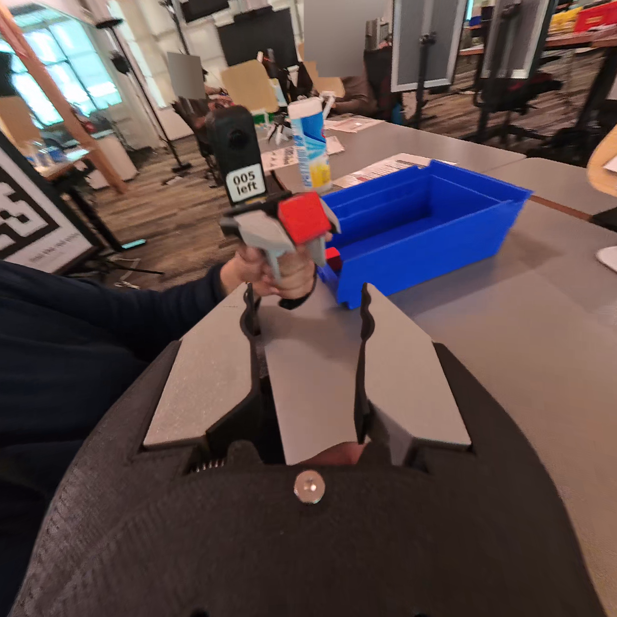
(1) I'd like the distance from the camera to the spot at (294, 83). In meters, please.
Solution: In this image, the depth of the spot at (294, 83) is roughly 4.523m.
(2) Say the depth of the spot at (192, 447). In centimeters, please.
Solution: The camera sees the spot at (192, 447) at a depth of 6.0cm.
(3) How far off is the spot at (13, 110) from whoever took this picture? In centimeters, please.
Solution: In camera coordinates, the spot at (13, 110) has a depth of 151.7cm.
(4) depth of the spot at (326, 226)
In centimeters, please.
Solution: The distance from the camera to the spot at (326, 226) is 16.7cm.
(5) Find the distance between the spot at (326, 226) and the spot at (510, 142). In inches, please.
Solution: Between the spot at (326, 226) and the spot at (510, 142), the distance is 143.3in.
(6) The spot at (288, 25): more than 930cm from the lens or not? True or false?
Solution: false
